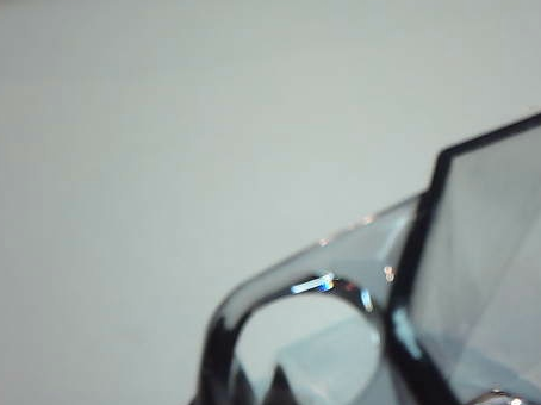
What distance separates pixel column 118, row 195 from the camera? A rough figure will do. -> Depth: 212 mm.
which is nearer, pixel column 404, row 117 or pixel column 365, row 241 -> Looks like pixel column 365, row 241.
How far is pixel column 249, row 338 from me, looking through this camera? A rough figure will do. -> Pixel column 249, row 338 sits about 174 mm away.
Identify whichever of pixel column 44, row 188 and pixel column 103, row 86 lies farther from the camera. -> That would be pixel column 103, row 86.
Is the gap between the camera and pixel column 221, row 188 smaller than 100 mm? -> No
